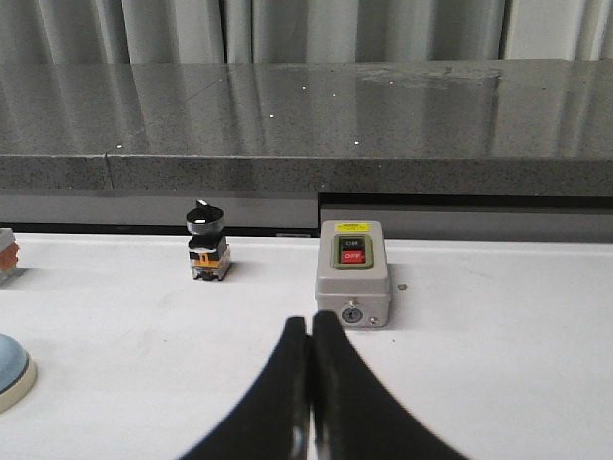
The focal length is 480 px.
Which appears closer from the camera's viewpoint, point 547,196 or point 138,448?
point 138,448

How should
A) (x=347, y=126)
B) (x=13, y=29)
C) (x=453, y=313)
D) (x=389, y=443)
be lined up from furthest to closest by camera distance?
1. (x=13, y=29)
2. (x=347, y=126)
3. (x=453, y=313)
4. (x=389, y=443)

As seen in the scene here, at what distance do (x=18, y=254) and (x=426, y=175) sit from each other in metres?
0.43

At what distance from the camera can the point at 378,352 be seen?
37.4 centimetres

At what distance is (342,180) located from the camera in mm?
495

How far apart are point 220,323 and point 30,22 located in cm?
107.7

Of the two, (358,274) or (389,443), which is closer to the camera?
(389,443)

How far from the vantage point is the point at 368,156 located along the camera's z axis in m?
0.49

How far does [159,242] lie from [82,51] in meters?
0.82

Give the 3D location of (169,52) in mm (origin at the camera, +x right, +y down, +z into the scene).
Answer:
(-316, -408, 1117)

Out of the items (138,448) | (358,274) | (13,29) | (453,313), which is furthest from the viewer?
(13,29)

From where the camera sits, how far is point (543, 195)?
0.48 meters

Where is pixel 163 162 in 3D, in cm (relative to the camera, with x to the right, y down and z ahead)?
(-14.9, -7.0, 50.5)

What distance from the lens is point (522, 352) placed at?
0.37 metres

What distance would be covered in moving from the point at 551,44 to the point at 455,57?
189 mm

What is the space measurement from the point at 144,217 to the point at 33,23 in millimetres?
869

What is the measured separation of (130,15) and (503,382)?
104.7 centimetres

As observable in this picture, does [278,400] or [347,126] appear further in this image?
[347,126]

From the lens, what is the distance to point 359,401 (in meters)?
0.08

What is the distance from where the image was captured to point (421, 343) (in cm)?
38.2

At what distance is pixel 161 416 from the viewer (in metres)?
0.33

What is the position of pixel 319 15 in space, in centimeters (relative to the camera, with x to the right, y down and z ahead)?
(2.8, -47.3, 106.7)

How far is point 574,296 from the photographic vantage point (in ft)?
1.41
